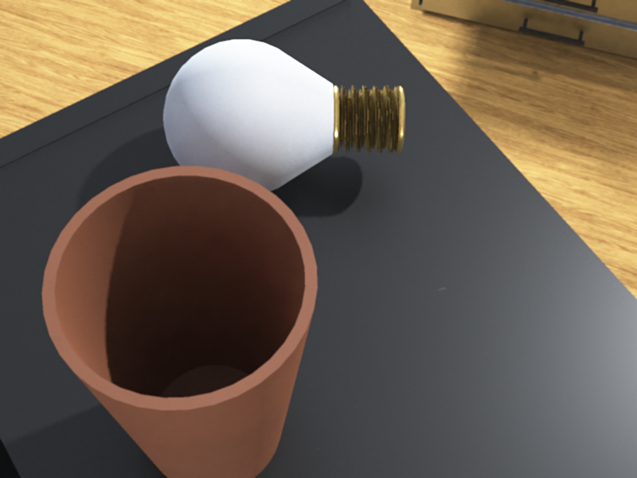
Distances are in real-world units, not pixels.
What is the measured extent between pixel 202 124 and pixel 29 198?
8.6 centimetres

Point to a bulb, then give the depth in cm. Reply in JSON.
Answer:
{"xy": [271, 114], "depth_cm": 32.7}

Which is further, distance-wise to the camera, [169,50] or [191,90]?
[169,50]

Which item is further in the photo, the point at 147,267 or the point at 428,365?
the point at 428,365

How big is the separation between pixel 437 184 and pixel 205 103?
0.335 ft

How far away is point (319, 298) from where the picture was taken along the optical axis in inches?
13.76

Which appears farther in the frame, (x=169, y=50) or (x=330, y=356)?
(x=169, y=50)

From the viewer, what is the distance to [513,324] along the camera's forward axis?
34.6 cm

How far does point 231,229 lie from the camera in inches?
10.30

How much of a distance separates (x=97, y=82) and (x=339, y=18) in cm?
163.7

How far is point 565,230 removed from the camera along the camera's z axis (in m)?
0.37

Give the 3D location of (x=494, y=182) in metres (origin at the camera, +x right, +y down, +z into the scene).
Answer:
(0.070, -0.023, 0.377)

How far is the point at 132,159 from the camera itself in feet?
1.24

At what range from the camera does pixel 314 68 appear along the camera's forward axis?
403mm

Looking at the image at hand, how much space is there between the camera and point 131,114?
38.9 cm

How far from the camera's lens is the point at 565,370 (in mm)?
338

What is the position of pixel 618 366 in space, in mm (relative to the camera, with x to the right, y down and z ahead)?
(107, 45, 339)

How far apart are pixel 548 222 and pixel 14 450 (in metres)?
0.21
